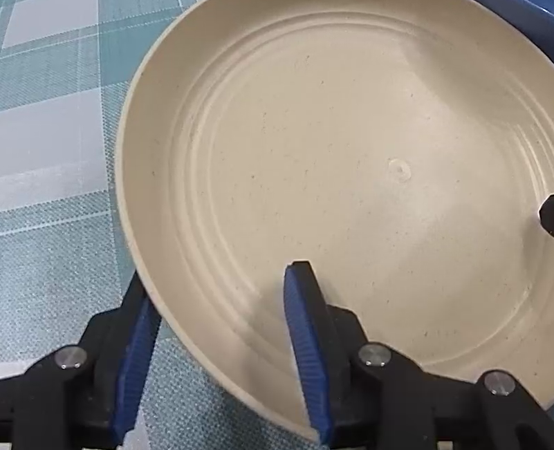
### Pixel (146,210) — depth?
Maybe 12.4 centimetres.

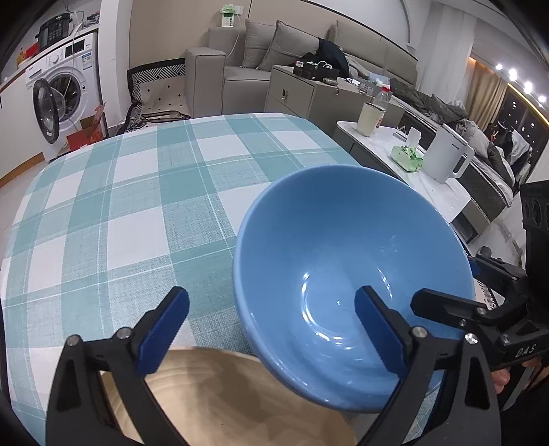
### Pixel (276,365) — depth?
Maybe 7.1 centimetres.

